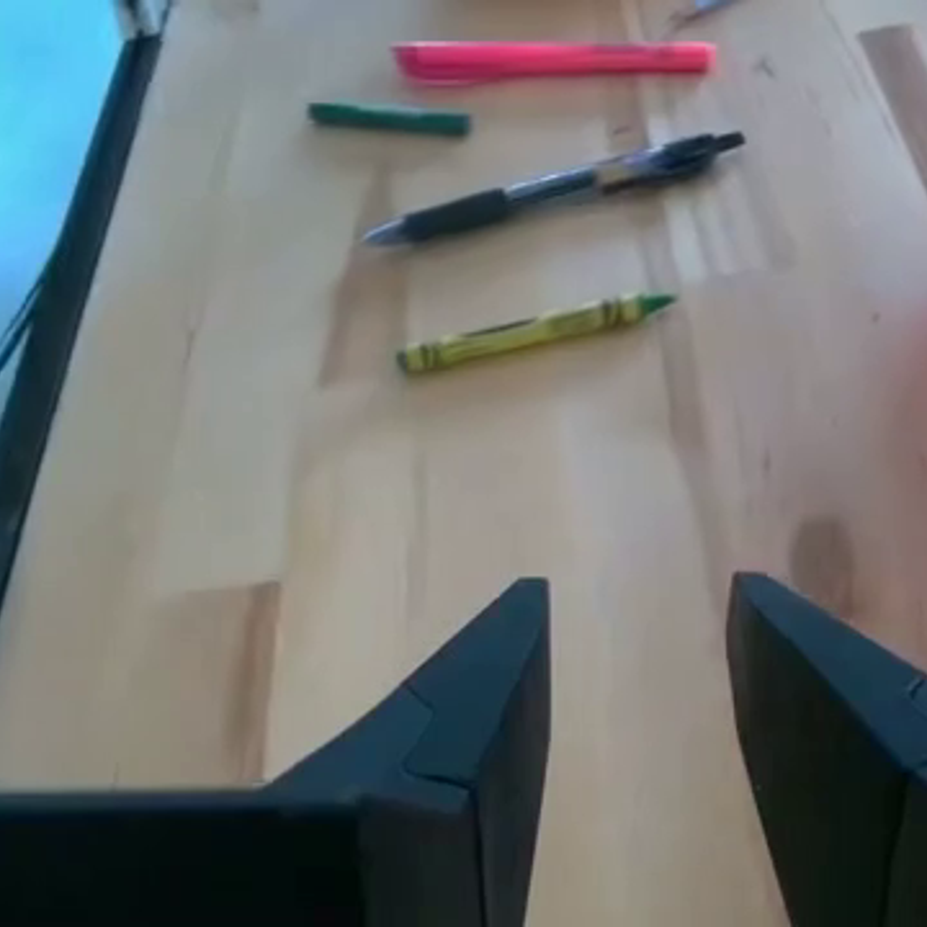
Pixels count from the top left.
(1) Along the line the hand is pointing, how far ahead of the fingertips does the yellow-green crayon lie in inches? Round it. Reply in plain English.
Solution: Approximately 7 inches.
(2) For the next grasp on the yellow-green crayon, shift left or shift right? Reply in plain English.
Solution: Left, I think.
